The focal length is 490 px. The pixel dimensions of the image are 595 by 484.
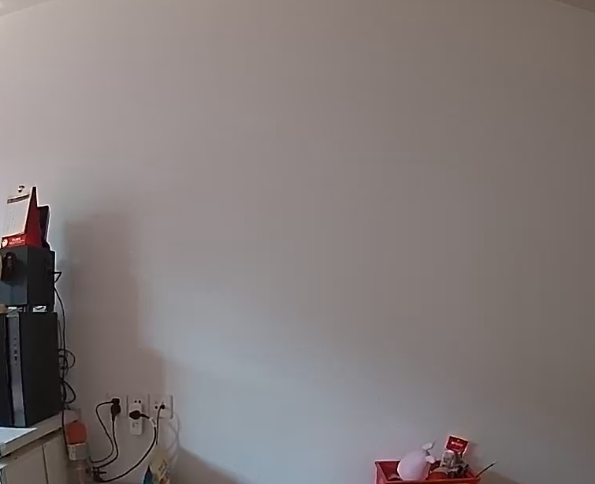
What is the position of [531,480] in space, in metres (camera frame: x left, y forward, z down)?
(-0.928, 1.552, 0.855)

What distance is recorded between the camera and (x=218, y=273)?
168.7 cm

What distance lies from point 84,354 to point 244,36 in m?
1.394

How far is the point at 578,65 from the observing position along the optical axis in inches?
74.36

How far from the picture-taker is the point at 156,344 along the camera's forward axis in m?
1.637

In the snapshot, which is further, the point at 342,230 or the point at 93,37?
the point at 93,37

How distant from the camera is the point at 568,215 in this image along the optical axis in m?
1.753

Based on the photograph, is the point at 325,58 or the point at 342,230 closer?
the point at 342,230

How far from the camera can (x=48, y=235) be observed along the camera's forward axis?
1.716m

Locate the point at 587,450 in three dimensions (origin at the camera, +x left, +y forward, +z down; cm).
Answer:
(-119.2, 157.3, 74.9)

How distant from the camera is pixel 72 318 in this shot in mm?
1653

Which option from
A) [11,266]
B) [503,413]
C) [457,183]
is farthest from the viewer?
[457,183]

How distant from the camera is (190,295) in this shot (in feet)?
5.484

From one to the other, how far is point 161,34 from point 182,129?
0.492 meters

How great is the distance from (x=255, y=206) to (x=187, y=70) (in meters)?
0.653

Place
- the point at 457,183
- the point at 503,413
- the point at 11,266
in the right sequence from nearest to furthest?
the point at 11,266
the point at 503,413
the point at 457,183

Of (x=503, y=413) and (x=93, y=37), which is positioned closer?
(x=503, y=413)

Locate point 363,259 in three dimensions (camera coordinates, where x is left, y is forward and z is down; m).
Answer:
(-0.231, 1.702, 0.058)

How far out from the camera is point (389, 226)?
172.6cm

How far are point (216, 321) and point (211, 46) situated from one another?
1110 mm

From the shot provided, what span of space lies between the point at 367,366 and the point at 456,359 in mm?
329

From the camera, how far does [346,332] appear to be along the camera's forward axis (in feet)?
5.421

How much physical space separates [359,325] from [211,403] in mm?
585
